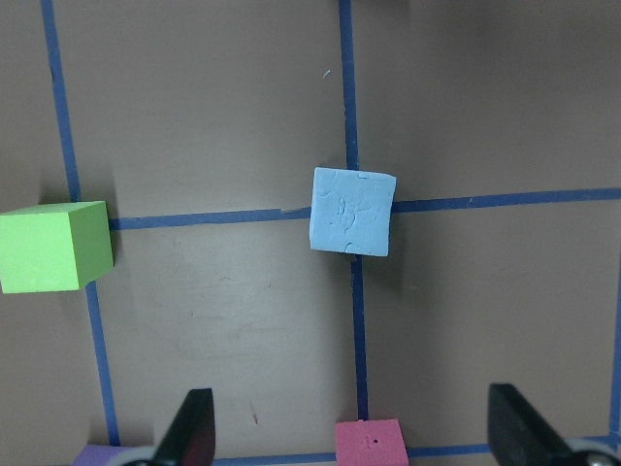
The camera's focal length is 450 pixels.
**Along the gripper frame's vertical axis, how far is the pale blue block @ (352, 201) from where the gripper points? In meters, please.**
up: 0.062 meters

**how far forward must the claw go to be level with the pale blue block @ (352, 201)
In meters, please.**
about 0.179 meters

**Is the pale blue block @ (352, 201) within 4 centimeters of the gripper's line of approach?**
no

